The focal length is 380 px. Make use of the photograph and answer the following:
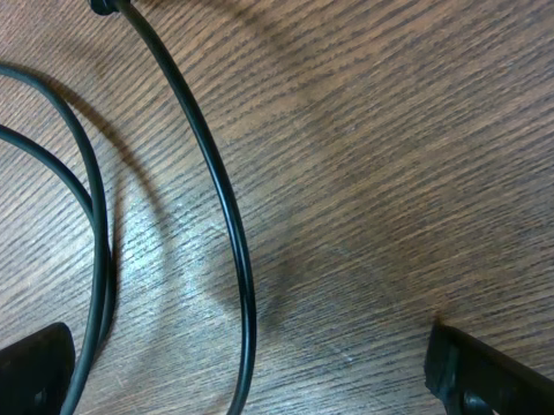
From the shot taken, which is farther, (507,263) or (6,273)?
(6,273)

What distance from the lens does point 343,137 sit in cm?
10.2

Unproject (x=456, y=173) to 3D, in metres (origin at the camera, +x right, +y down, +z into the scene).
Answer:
(0.044, -0.008, 0.094)

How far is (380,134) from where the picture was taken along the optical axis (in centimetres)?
9.9

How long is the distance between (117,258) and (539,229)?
126 millimetres

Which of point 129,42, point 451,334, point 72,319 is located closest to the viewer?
point 451,334

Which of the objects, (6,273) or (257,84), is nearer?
(257,84)

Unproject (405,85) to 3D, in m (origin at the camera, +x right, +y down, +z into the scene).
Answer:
(0.032, -0.031, 0.095)

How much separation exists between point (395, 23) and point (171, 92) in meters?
0.067

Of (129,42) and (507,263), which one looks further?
(129,42)

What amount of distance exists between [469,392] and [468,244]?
0.111ft

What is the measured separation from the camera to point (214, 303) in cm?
12.1

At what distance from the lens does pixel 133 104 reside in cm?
12.1

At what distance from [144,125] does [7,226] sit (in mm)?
80

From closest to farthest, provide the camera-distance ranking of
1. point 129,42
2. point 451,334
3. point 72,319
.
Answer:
point 451,334 → point 129,42 → point 72,319

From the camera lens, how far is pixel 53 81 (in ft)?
0.430

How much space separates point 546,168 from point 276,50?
73mm

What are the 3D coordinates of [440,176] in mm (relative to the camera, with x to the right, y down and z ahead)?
(41, -8, 95)

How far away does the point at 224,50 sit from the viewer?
0.358 feet

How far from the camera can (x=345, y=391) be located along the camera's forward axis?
110mm

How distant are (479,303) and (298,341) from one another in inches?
1.97

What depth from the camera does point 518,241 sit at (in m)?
0.092

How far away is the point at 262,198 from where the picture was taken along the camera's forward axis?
0.111 metres

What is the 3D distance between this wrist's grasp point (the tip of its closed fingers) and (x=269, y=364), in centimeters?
2.7

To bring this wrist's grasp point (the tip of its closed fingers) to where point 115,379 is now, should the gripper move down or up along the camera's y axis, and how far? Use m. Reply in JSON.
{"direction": "down", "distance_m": 0.031}

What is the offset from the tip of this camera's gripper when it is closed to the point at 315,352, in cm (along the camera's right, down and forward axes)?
(1.7, 0.8, 1.7)

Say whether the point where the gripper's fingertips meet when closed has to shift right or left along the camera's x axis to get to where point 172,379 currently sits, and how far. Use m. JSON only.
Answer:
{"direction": "left", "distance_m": 0.031}
